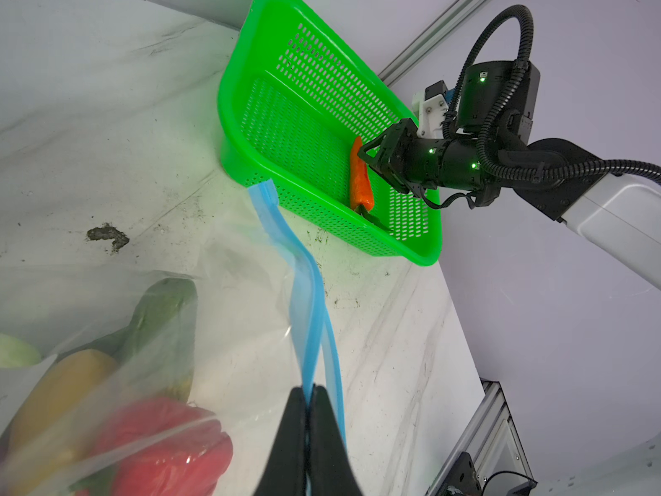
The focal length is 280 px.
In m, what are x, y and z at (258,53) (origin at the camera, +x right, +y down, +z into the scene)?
(-0.102, -0.256, 0.389)

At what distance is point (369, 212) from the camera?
51.6cm

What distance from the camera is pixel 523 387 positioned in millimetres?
656

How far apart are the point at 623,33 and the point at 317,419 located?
2.252 feet

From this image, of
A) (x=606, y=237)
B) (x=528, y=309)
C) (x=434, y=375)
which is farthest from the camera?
(x=528, y=309)

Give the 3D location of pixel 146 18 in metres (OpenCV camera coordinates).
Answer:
(-0.223, -0.259, 0.322)

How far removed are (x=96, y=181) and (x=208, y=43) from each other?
24.3 centimetres

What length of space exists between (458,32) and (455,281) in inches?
19.96

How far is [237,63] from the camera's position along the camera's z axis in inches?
10.65

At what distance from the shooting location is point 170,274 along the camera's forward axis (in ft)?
0.898

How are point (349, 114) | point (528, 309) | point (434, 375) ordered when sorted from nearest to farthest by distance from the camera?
point (349, 114), point (434, 375), point (528, 309)

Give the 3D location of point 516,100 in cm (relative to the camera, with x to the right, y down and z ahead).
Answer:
(19.1, -14.3, 30.6)

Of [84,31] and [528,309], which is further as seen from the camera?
[528,309]

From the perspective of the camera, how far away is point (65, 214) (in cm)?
22.9

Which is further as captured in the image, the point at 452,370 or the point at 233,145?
the point at 452,370

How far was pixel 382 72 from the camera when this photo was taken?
2.320ft

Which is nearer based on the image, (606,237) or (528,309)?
(606,237)

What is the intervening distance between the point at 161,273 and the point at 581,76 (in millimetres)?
692

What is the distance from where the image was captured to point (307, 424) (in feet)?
0.252

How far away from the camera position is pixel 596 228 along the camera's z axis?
268 millimetres

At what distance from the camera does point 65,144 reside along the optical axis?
24.0 centimetres

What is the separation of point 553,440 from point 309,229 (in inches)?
26.76

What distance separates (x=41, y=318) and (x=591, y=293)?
777 mm
